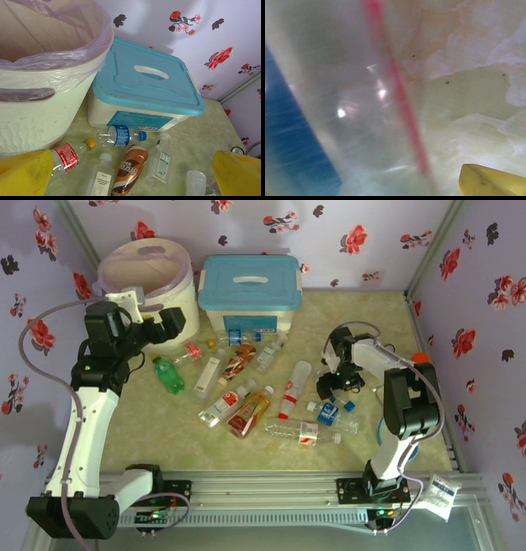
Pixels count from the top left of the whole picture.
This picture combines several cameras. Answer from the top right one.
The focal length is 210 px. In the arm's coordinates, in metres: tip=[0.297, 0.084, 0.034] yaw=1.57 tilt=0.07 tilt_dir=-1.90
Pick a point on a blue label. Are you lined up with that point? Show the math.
Blue label: at (279, 111)
Going straight down, the gripper lands at: (375, 145)
Gap right in the image ≈ -0.049 m
Gap up in the image ≈ 0.024 m
Image right, in the arm's axes = (cos(yaw), sin(yaw)) = (cos(1.57), sin(1.57)) = (0.001, 1.000)
Image up, in the arm's axes = (-sin(yaw), cos(yaw)) = (-1.000, 0.001)
Move = gap right · image right + gap up · image up = -0.049 · (0.001, 1.000) + 0.024 · (-1.000, 0.001) = (-0.024, -0.049) m
Target = tip + move = (0.297, 0.084) + (-0.024, -0.049) = (0.273, 0.035) m
Distance to move = √((-0.024)² + (-0.049)²) = 0.055 m
Lined up (within 0.02 m)? 0.055 ≥ 0.02, so no
